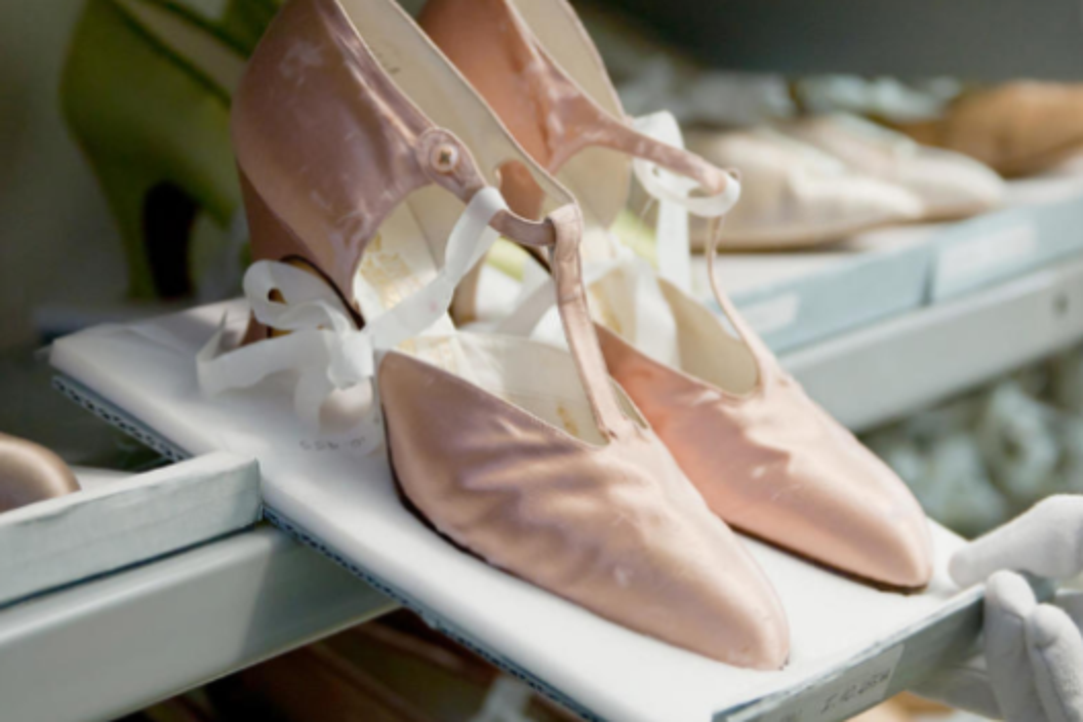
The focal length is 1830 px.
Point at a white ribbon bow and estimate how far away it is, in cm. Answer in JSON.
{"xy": [333, 323], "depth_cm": 51.8}
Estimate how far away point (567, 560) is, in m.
0.478
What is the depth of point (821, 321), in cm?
69.9
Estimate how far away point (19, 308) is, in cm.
66.3
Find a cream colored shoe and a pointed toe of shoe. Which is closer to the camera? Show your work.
Cream colored shoe: at (796, 193), depth ≈ 74.3 cm
Pointed toe of shoe: at (581, 517), depth ≈ 47.7 cm
Depths: 47.7 < 74.3
Closer: pointed toe of shoe
